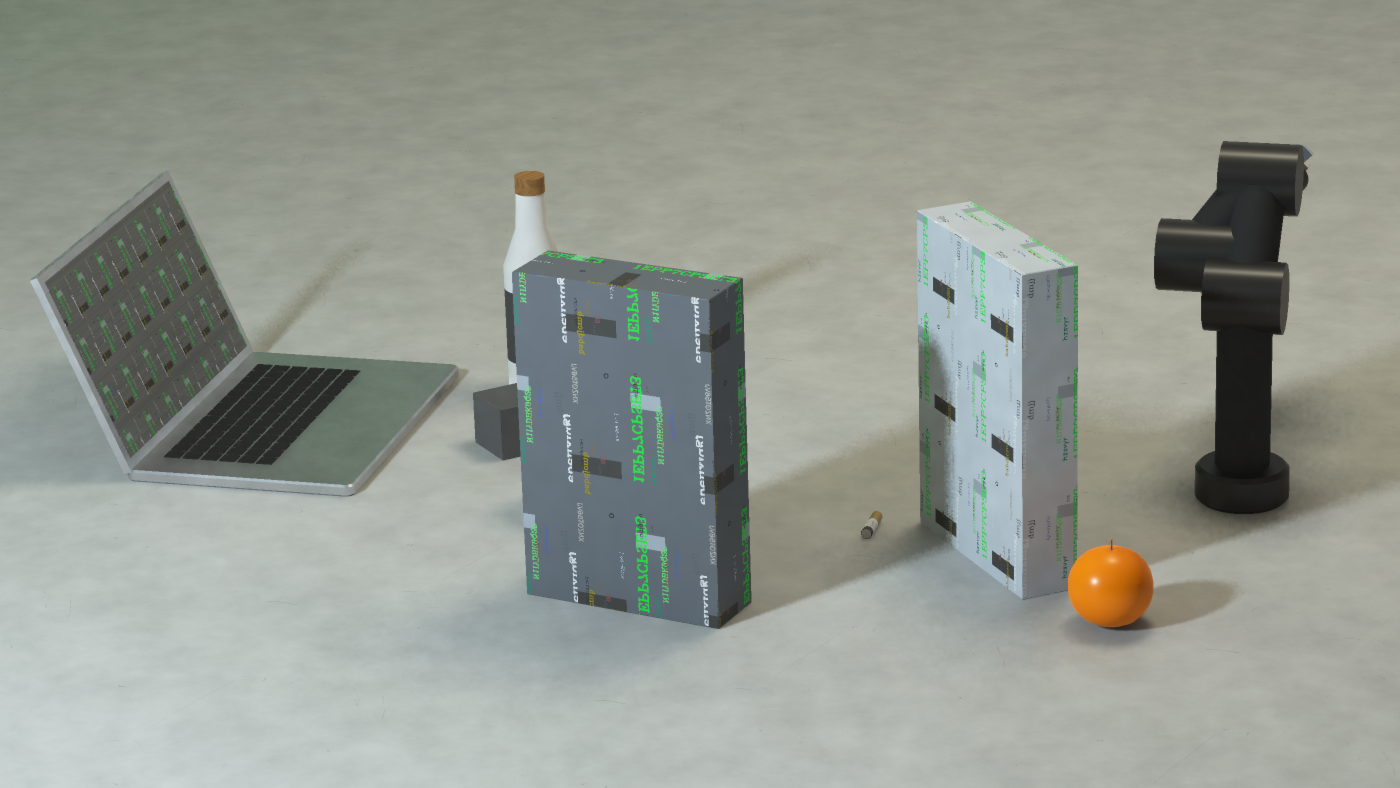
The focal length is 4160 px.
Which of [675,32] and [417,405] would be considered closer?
[417,405]

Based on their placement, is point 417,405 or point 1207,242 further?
point 417,405

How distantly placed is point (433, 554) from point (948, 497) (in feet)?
1.561

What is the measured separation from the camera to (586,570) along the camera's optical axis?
145.25 inches

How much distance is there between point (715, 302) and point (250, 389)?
814 mm

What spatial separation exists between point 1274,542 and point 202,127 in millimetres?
1806

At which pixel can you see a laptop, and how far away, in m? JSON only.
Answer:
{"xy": [206, 371], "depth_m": 4.209}

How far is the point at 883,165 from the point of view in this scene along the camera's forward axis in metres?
4.889

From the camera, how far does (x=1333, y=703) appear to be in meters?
3.465

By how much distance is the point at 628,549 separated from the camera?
3.661m

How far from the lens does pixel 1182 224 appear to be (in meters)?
3.850

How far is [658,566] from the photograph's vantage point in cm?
365.2

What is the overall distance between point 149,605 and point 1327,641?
1046 millimetres

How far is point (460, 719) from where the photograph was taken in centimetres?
348.5

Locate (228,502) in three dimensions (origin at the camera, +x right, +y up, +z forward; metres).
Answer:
(-0.449, -0.103, 3.957)

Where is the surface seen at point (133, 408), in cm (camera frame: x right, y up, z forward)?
(-55.2, -1.4, 405.1)

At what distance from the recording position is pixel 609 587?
3.684 m
